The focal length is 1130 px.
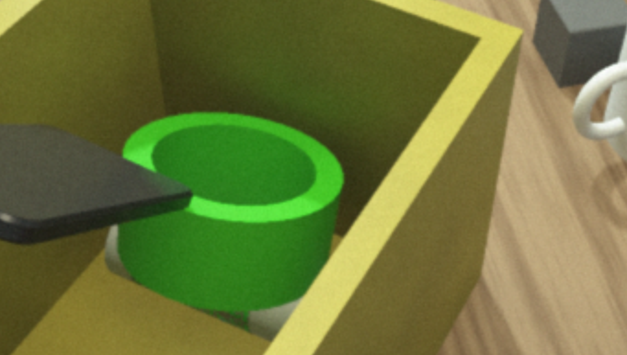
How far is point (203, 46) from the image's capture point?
57.3cm

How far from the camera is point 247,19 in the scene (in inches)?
21.42

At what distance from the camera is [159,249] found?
0.50m

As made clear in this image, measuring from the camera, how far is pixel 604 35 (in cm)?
68.4

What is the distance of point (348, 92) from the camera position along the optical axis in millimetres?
543
